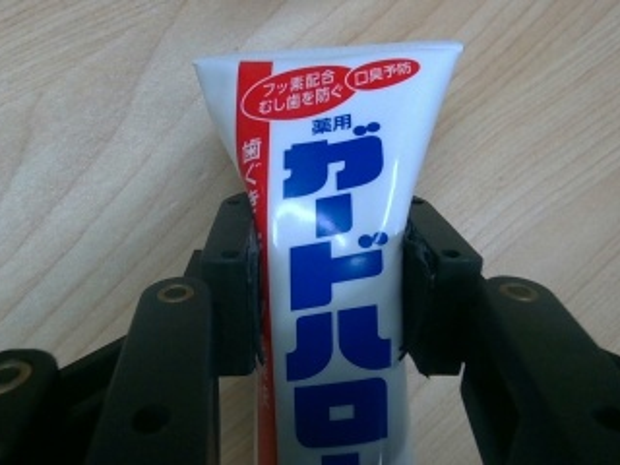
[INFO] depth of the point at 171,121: 12.2 cm
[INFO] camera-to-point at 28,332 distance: 11.1 cm
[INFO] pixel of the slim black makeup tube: no slim black makeup tube visible
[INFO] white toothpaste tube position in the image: 336,194
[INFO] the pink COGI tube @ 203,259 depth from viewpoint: not found
